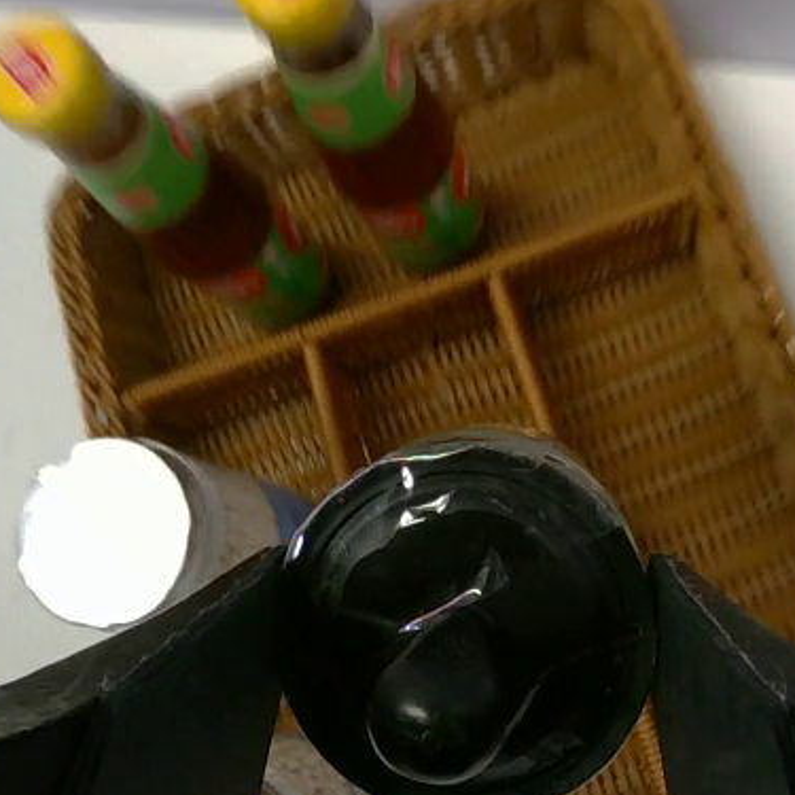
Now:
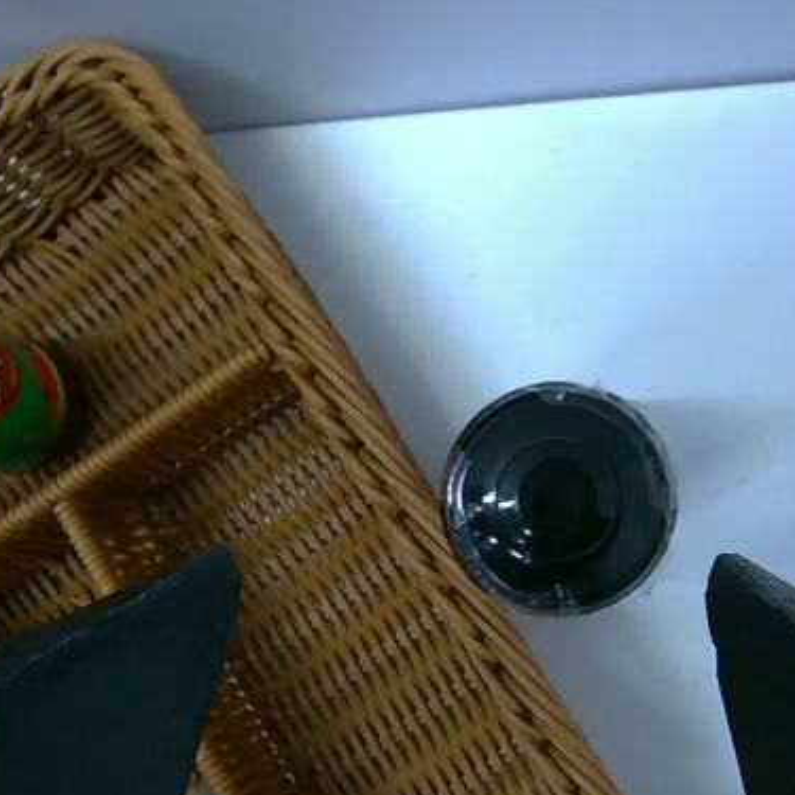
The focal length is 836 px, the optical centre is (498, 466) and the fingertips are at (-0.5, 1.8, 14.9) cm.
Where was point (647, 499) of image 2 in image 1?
out of view
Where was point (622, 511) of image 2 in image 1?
out of view
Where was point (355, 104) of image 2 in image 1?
[759, 50]
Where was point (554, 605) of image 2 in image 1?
out of view
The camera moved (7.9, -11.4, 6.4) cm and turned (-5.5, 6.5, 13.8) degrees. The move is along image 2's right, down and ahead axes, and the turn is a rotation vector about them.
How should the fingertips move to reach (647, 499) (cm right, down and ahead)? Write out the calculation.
Match in image 1: out of view, so can't triangulate
Estimated depth ≈ 19.3 cm
Right of the camera = (x - centre x) × depth / focal length = (647 - 498) × 19.3 / 836 = 3.4 cm
Down from the camera = (y - centre y) × depth / focal length = (499 - 466) × 19.3 / 836 = 0.8 cm
Offset = (right, down, depth) - fingertips = (3.4, 0.8, 19.3) - (-0.5, 1.8, 14.9) = (3.9, -1.0, 4.4) cm
Between the fingers? no
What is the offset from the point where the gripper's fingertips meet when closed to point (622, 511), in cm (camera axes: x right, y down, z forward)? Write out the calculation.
Match in image 1: out of view, so can't triangulate
Estimated depth ≈ 19.1 cm
Right of the camera = (x - centre x) × depth / focal length = (622 - 498) × 19.1 / 836 = 2.8 cm
Down from the camera = (y - centre y) × depth / focal length = (511 - 466) × 19.1 / 836 = 1.0 cm
Offset = (right, down, depth) - fingertips = (2.8, 1.0, 19.1) - (-0.5, 1.8, 14.9) = (3.3, -0.8, 4.2) cm
Between the fingers? no
